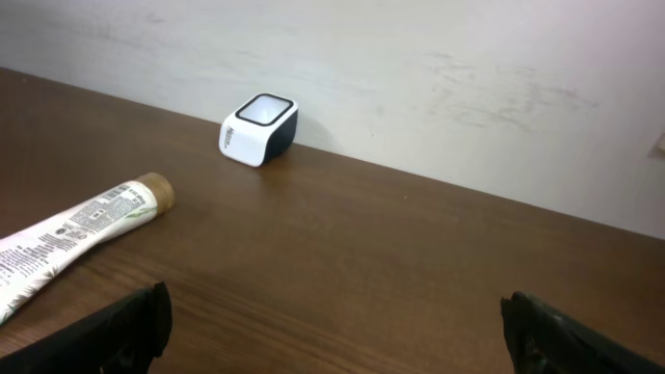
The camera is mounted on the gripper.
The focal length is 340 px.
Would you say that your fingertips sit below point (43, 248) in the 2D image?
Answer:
yes
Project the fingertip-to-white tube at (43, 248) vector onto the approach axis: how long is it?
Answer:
15.5 cm
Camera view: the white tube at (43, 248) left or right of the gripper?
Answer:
left
